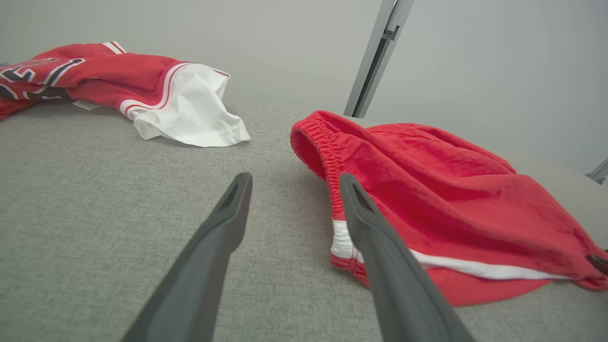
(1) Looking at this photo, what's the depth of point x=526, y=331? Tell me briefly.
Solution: 15.8 cm, roughly.
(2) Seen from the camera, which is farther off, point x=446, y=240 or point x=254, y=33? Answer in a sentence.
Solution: That would be point x=254, y=33.
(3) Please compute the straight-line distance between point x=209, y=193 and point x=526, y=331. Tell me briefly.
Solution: Estimated: 26.3 cm.
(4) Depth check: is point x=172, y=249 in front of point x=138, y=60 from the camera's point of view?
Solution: yep
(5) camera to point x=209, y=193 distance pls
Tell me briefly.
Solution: Looks like 19.5 cm.
